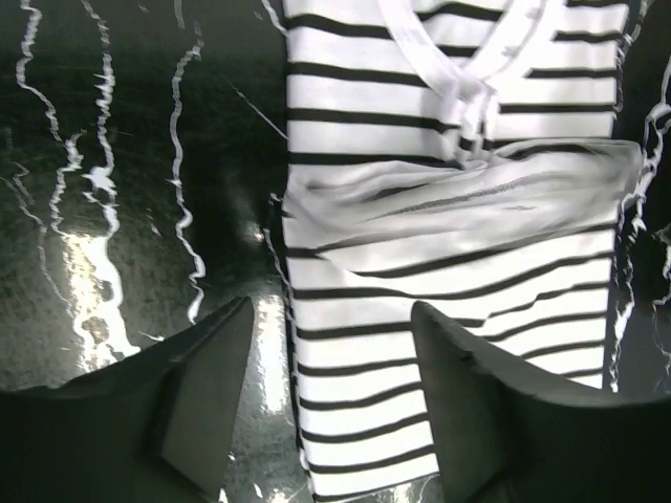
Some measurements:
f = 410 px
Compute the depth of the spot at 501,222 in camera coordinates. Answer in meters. 0.215 m from the camera.
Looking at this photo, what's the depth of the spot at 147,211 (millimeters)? 174 mm or so.
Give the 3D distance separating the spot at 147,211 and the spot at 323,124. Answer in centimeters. 8.6 cm
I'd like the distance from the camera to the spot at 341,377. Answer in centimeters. About 19.7 cm.
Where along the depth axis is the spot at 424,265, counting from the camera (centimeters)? Close to 20.0 cm.
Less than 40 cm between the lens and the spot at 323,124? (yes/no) Yes.
